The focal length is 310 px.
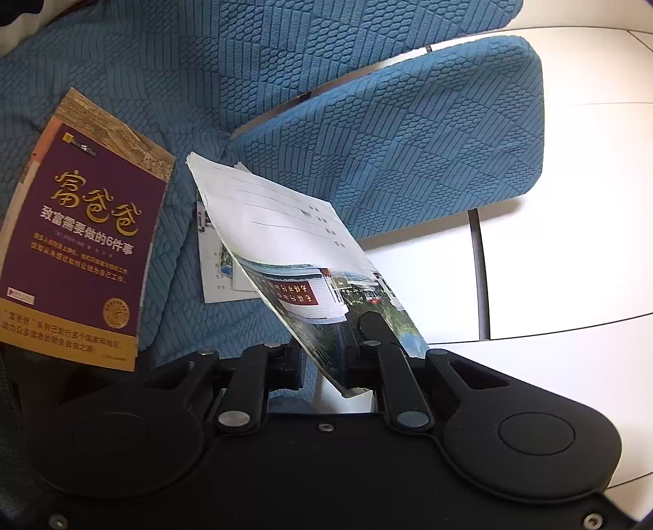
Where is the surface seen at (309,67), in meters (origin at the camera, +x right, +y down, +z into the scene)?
(-0.023, -0.265, 0.365)

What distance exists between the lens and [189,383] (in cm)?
7.2

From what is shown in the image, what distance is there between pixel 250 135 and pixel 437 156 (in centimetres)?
31.3

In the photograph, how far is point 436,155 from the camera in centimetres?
47.0

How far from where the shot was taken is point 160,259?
0.334 metres

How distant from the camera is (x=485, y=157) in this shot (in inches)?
18.23

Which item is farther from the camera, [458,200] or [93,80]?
[458,200]

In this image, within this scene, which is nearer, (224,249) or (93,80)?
(93,80)

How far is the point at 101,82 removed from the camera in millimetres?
254

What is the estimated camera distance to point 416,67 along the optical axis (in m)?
0.331

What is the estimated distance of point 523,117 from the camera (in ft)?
1.242

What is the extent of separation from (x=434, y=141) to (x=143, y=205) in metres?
0.430

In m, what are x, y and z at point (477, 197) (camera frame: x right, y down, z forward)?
(0.305, -0.118, 0.546)

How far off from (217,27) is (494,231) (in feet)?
2.233

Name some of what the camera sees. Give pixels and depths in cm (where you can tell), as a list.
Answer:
- thin booklet [294, 236]
- blue textured sofa cushion [408, 142]: 45.3 cm

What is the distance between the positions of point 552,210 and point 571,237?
0.266 ft

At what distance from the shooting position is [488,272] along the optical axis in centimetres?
60.1

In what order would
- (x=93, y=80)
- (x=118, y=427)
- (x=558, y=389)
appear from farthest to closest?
(x=558, y=389) > (x=93, y=80) > (x=118, y=427)
